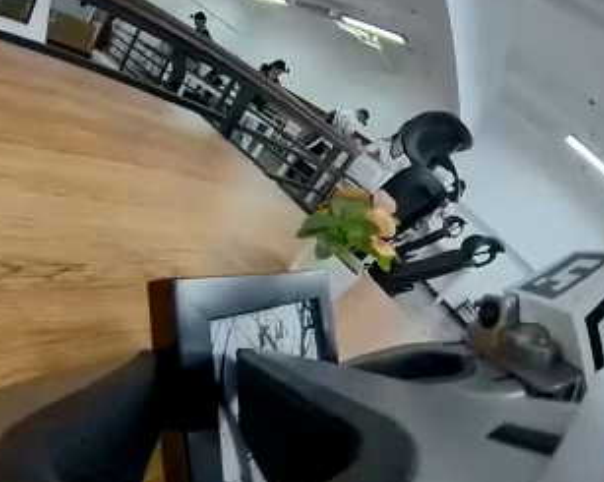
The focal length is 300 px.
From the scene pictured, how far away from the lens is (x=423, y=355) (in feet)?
0.670

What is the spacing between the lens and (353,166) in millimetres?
2388

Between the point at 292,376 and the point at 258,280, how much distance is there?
0.046m

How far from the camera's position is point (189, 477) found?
0.284 feet

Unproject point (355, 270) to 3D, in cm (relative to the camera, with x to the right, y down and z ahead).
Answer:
(5.9, 3.3, 34.7)

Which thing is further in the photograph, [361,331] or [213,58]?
[213,58]

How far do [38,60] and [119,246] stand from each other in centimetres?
54.1

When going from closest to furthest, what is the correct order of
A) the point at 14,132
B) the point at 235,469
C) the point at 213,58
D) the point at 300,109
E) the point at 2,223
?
the point at 235,469 → the point at 2,223 → the point at 14,132 → the point at 213,58 → the point at 300,109

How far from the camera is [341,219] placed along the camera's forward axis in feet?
1.073

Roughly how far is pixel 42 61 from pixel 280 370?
0.699 meters

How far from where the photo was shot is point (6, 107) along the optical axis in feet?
0.679

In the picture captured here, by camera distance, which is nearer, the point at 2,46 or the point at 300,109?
the point at 2,46

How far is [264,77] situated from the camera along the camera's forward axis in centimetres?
110.8

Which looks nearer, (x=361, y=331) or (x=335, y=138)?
(x=361, y=331)

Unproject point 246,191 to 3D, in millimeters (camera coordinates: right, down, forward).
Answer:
(-99, -91, 542)

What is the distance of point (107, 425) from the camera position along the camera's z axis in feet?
0.198

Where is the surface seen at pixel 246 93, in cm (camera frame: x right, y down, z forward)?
(-19.8, -60.9, 112.7)

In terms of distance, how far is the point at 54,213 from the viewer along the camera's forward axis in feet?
0.568

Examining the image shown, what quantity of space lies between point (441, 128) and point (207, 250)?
747mm

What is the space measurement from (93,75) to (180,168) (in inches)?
16.08

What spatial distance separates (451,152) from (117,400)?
3.162 ft

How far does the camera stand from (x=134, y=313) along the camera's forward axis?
0.173 meters

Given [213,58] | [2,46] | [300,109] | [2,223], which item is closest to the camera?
[2,223]
